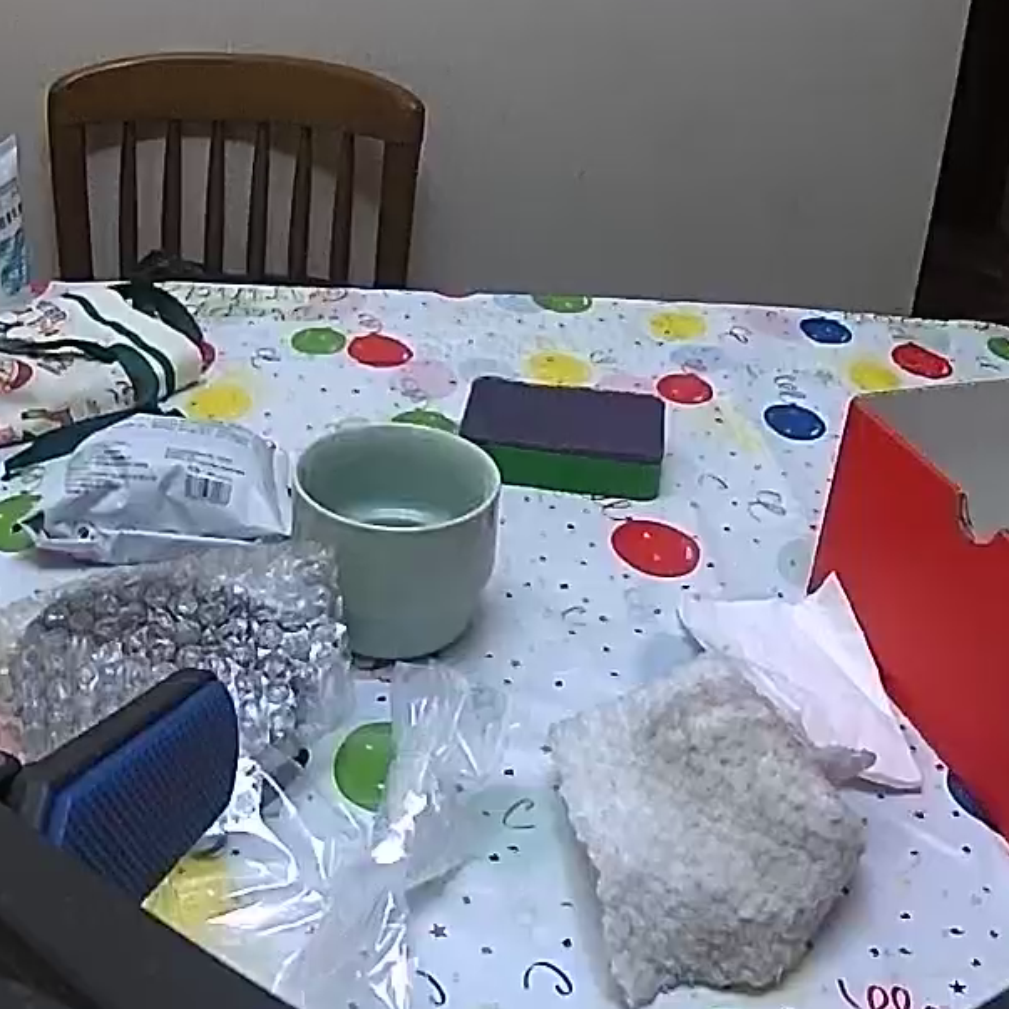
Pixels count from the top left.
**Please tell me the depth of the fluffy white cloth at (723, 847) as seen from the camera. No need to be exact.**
38 cm

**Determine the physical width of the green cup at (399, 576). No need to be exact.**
7 cm

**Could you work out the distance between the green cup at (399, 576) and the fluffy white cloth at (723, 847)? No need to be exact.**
16 cm

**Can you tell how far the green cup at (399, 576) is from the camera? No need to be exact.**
47 cm

